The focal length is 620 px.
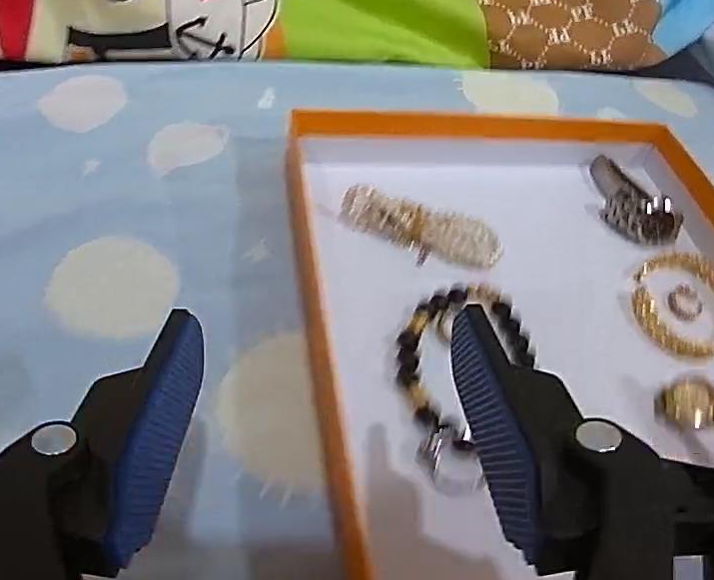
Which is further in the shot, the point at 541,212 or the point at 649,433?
the point at 541,212

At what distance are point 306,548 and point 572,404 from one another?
0.368 ft

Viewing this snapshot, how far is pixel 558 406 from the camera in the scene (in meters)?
0.090

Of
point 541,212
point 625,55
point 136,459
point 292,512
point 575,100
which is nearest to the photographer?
point 136,459

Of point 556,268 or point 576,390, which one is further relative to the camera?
point 556,268

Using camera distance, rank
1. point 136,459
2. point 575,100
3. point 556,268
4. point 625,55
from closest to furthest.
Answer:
point 136,459, point 556,268, point 575,100, point 625,55

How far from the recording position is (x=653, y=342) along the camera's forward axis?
0.242 meters

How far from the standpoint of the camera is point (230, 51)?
1.119ft

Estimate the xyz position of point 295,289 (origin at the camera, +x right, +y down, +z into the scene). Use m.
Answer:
(-0.023, 0.000, 0.231)

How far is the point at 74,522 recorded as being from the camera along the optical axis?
0.228 feet

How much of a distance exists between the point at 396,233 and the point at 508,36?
21.1 centimetres

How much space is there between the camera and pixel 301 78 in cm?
31.6

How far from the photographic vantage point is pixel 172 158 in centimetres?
26.2

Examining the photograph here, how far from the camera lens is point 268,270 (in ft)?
0.769

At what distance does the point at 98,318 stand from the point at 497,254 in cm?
16.1

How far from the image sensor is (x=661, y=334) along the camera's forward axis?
0.790 ft

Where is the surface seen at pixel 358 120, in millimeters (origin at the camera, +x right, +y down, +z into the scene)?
(1, -74, 263)

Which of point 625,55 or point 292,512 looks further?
point 625,55

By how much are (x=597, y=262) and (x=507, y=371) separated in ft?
0.620

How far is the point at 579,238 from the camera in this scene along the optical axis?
27.5 centimetres

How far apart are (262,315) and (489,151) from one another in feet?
0.467

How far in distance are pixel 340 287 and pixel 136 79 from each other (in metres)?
0.160

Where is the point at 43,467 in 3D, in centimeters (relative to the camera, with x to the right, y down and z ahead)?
(-4.1, 2.6, 7.4)
